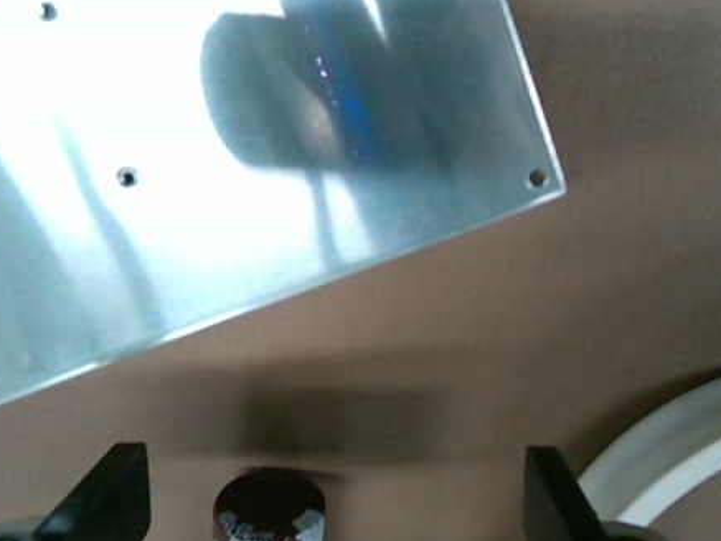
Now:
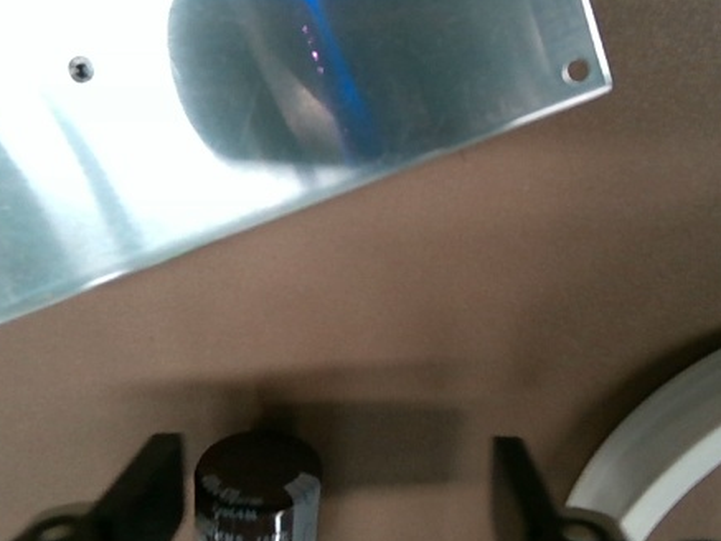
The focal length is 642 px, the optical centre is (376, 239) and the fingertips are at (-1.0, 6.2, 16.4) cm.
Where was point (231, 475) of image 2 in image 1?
[246, 512]
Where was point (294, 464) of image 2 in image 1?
[301, 501]
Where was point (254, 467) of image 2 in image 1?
[266, 504]
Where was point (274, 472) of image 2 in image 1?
[284, 508]
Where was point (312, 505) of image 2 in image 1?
[317, 537]
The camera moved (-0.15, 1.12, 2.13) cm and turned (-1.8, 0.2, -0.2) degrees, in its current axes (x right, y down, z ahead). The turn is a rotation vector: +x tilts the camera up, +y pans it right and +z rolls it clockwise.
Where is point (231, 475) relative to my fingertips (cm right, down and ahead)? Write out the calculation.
Match in image 1: (246, 512)
Lens distortion: small
With the camera's turn undone = (246, 512) rotated by (1.8, -0.2, 0.2) degrees = (244, 488)
Shift in x = 244 - 231 = 13 px
Pixels from centre = 244 - 376 = -132 px
Depth = (focal length * move right - pixels from centre * move ahead) / shift = (642 * (-0.15) - (-132) * 2.13) / 13 = (-96.3 - (-281.16)) / 13 = 184.86 / 13 = 14.2 cm
Right of the camera = (x - centre x) * depth / focal length = (231 - 376) * 14.2 / 642 = -3.2 cm
Down from the camera = (y - centre y) * depth / focal length = (475 - 239) * 14.2 / 642 = 5.2 cm
Offset = (right, down, depth) - fingertips = (-3.2, 5.2, 14.2) - (-1.0, 6.2, 16.4) = (-2.2, -1.0, -2.2) cm
Would the fingertips close on that exact spot? maybe
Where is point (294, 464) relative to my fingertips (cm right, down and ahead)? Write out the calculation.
Match in image 1: (301, 501)
Lens distortion: small
With the camera's turn undone = (301, 501) rotated by (1.8, -0.2, 0.2) degrees = (299, 478)
Shift in y = 478 - 464 = 14 px
Pixels from centre = 478 - 239 = 239 px
Depth = (focal length * move down - pixels from centre * move ahead) / shift = (642 * 1.12 - 239 * 2.13) / 14 = (719.04 - 509.07) / 14 = 209.97 / 14 = 15.0 cm
Right of the camera = (x - centre x) * depth / focal length = (294 - 376) * 15.0 / 642 = -1.9 cm
Down from the camera = (y - centre y) * depth / focal length = (464 - 239) * 15.0 / 642 = 5.3 cm
Offset = (right, down, depth) - fingertips = (-1.9, 5.3, 15.0) - (-1.0, 6.2, 16.4) = (-0.9, -0.9, -1.4) cm
Would the fingertips close on that exact spot? maybe
